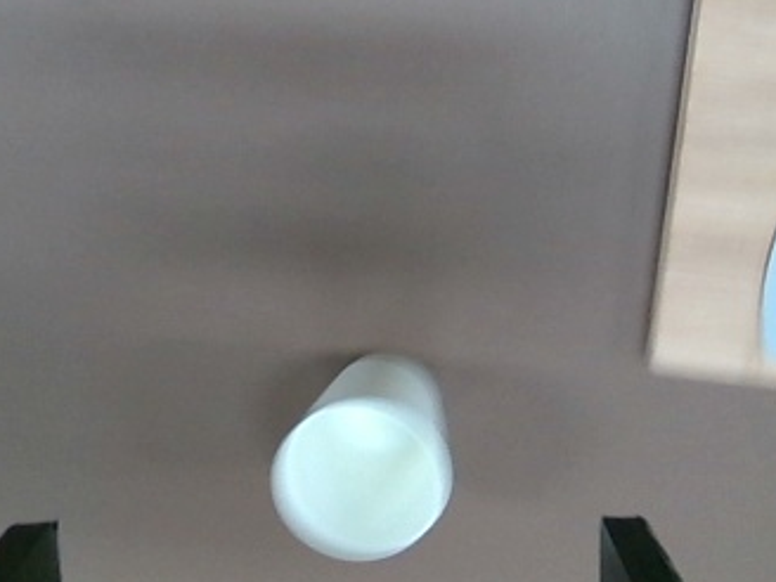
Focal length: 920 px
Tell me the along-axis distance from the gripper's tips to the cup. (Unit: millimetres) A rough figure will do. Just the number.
245
